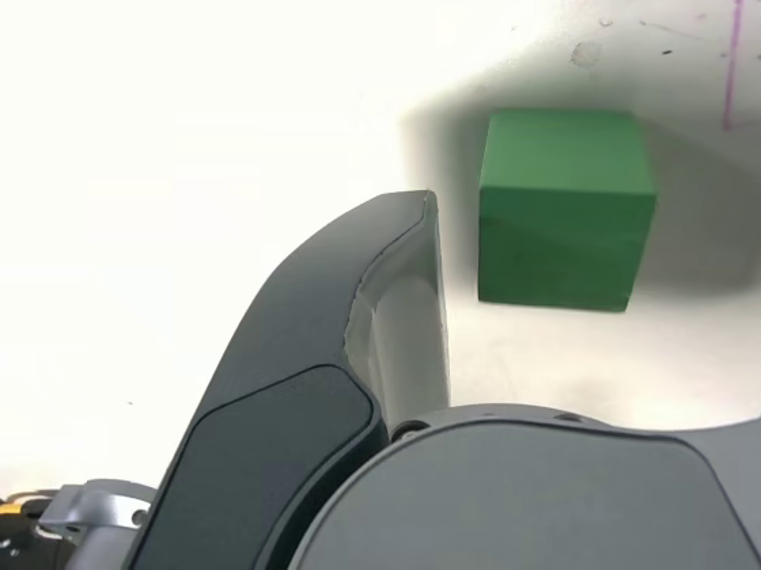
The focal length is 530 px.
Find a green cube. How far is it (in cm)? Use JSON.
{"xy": [564, 212], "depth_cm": 12.0}
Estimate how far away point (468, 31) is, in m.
0.138
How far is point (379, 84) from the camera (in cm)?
15.2
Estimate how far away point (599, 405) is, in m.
0.237
